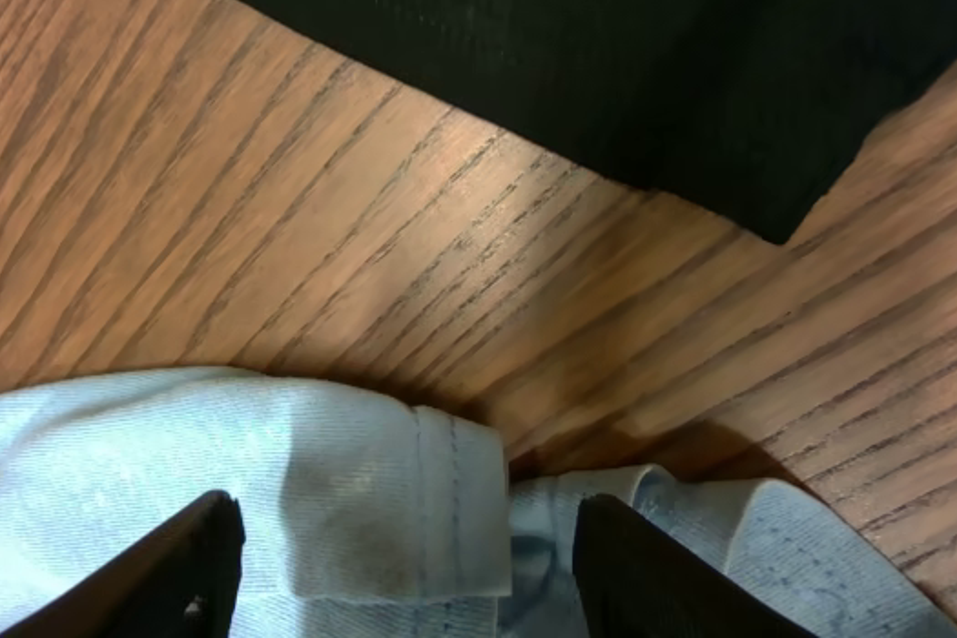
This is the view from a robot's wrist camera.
Could you tell me how far to the left or right the cloth at 0,494 is from the fingers? (in centimetres) Return JSON. Count left as positive.

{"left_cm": 9.9}

Distance the end effector must still advance to draw level with the cloth at 0,494? (in centimetres) Return JSON.

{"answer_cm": 3.8}

